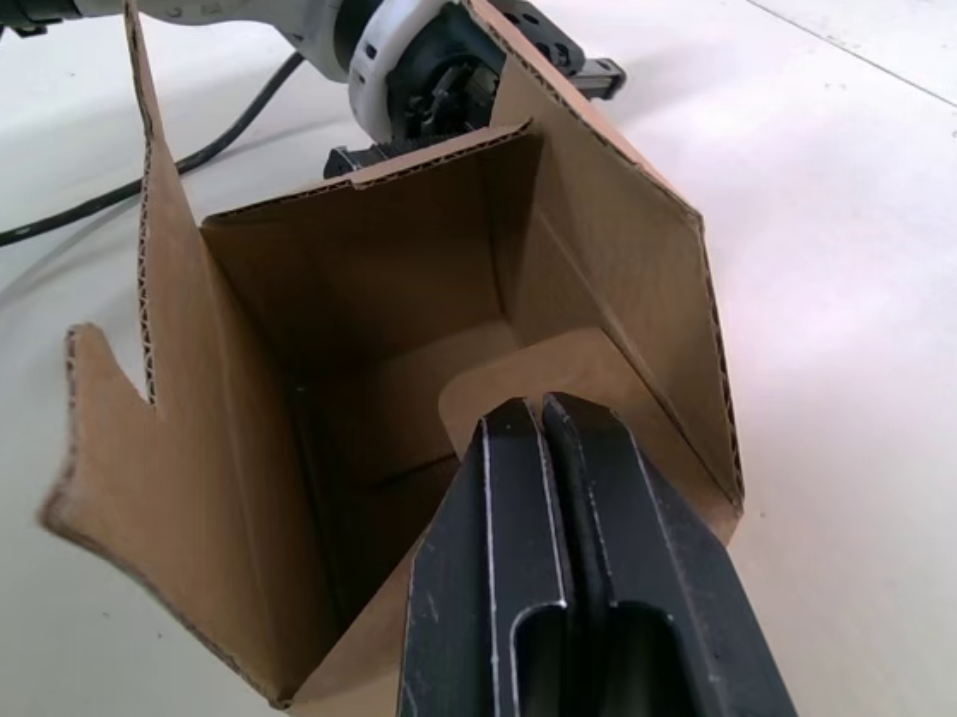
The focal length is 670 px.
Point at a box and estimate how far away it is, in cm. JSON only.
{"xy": [415, 331], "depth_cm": 18.2}
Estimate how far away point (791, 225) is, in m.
0.206
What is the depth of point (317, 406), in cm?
17.8
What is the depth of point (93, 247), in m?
0.247
